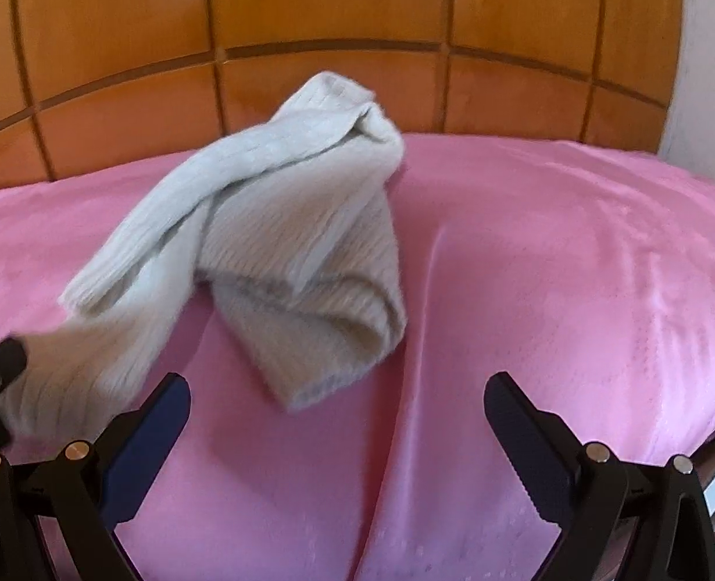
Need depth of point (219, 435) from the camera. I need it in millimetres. ~179 millimetres
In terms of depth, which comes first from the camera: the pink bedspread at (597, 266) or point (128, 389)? Point (128, 389)
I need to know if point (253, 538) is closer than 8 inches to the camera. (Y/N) Y
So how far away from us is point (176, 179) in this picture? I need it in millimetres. ~264 millimetres
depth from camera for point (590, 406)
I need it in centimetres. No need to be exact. ~19 centimetres
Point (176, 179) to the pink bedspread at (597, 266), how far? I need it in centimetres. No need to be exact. ~38 centimetres
